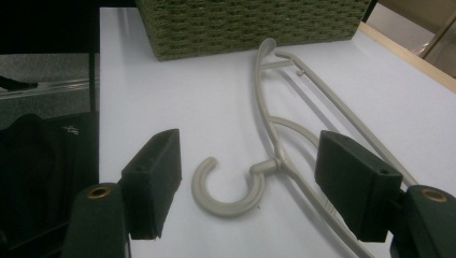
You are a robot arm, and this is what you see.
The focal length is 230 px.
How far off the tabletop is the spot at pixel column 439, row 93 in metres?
0.000 m
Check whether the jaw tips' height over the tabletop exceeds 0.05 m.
Yes
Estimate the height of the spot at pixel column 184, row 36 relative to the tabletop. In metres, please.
0.034 m
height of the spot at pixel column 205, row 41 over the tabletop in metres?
0.023 m
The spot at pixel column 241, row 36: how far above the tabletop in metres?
0.026 m
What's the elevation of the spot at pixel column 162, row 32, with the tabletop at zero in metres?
0.042 m
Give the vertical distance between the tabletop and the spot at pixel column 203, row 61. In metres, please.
0.000 m
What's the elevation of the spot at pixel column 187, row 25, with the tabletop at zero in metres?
0.049 m
